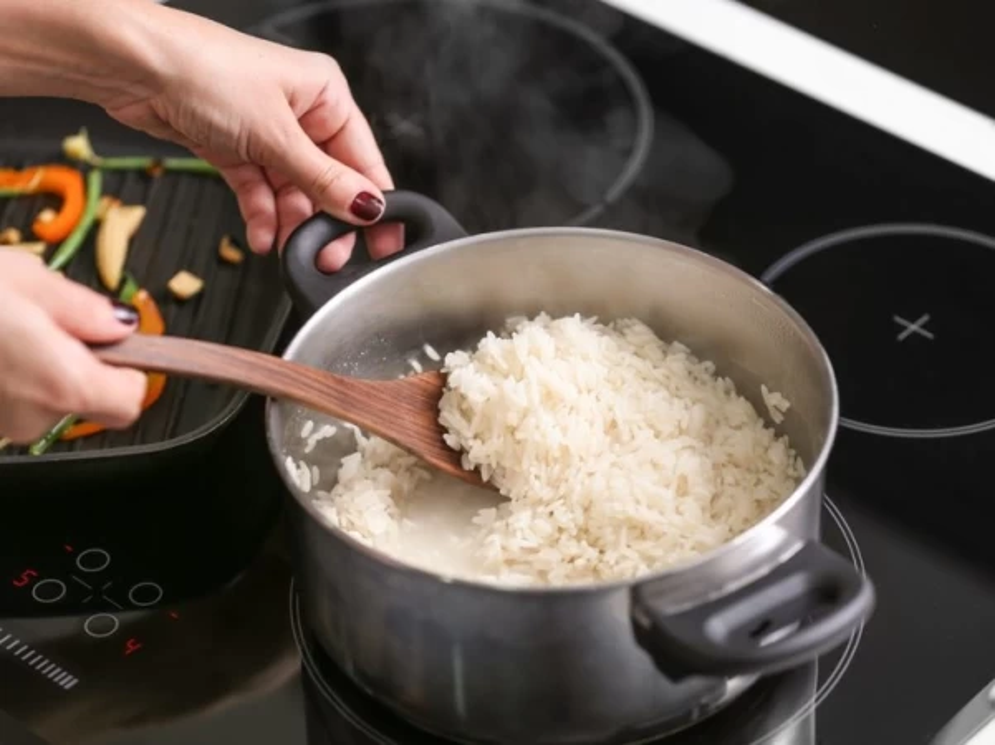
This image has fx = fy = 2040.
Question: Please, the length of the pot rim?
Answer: Approximately 0.186 m.

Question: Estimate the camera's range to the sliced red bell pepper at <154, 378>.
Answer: Maybe 0.930 m.

